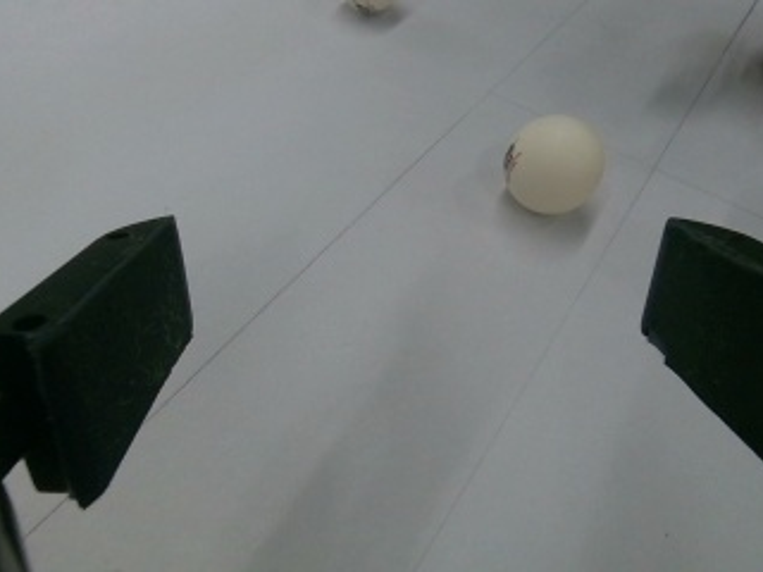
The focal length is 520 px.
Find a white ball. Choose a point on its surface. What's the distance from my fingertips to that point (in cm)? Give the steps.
Where the fingertips would meet: at (406, 263), depth ≈ 10.8 cm
White ball: at (554, 160), depth ≈ 20.0 cm
Forward = object depth − fingertip depth = 20.0 − 10.8 = 9.2 cm
Right of the fingertips ≈ 6.1 cm
Down from the fingertips ≈ -4.4 cm
Total distance = √(forward² + right² + down²) = √(9.2² + 6.1² + (-4.4)²) = 11.9 cm
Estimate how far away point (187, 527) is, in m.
0.142
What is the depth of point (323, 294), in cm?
19.2
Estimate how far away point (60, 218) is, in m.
0.204
